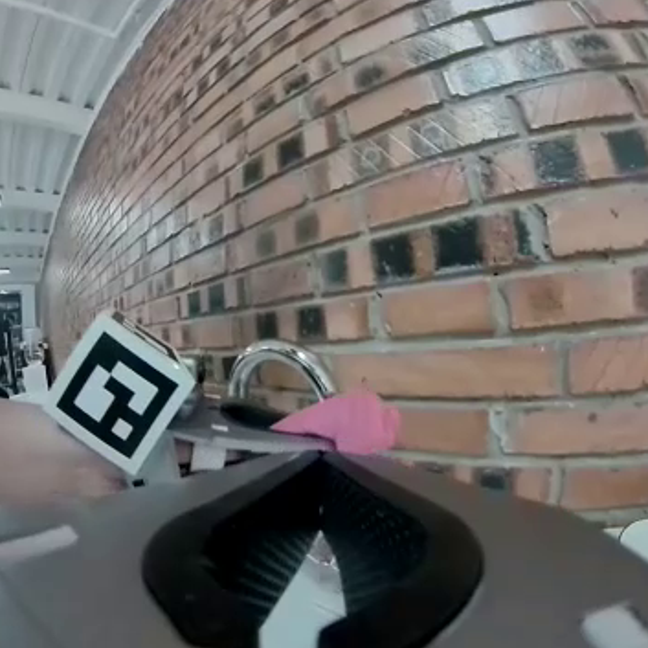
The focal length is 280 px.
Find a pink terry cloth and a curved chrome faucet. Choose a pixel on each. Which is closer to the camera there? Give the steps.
Pink terry cloth: pixel (360, 424), depth ≈ 19.9 cm
Curved chrome faucet: pixel (254, 355), depth ≈ 28.3 cm
Compare the depths: 19.9 < 28.3
Closer to the camera: pink terry cloth
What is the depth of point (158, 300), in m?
0.598
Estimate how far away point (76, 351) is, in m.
0.118
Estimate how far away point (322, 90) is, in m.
0.317
